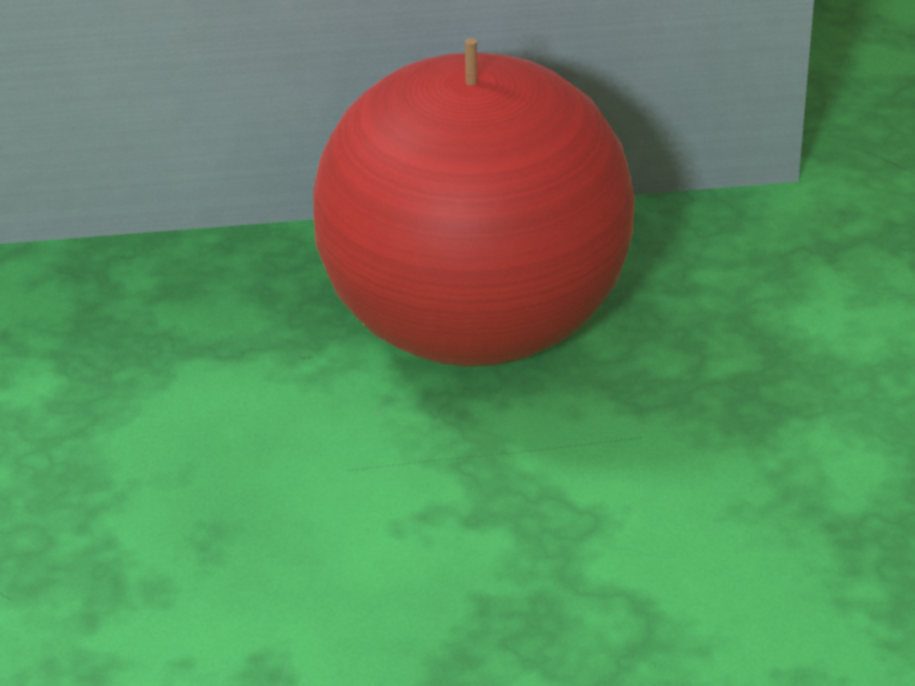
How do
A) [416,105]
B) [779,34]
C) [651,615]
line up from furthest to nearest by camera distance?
[779,34] > [416,105] > [651,615]

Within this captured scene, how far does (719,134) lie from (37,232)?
0.17 m

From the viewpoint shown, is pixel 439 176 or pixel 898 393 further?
pixel 898 393

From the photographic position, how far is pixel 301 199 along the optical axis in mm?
586

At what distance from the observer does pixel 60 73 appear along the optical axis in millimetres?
557

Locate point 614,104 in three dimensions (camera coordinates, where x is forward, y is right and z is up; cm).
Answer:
(57.9, 3.8, 5.8)

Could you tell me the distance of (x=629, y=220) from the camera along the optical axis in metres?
0.52

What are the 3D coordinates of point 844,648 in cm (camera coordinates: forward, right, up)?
(47.0, 7.6, -6.0)

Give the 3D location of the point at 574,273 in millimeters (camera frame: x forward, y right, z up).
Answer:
(510, 25, 15)

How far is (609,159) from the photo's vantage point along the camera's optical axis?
1.694ft

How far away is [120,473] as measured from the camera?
515 millimetres

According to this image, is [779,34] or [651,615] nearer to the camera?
[651,615]

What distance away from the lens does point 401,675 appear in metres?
0.47

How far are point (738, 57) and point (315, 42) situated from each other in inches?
4.00

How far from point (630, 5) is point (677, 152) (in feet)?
0.15

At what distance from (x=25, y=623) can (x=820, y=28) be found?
295 millimetres

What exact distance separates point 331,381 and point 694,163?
0.377 ft

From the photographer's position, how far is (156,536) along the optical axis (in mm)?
499

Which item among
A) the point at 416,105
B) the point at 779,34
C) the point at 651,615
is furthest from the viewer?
the point at 779,34

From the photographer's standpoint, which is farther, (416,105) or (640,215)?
(640,215)

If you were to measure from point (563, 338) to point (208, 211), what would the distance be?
0.11 m

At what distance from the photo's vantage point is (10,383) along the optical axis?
0.54m

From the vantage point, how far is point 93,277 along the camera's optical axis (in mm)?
572
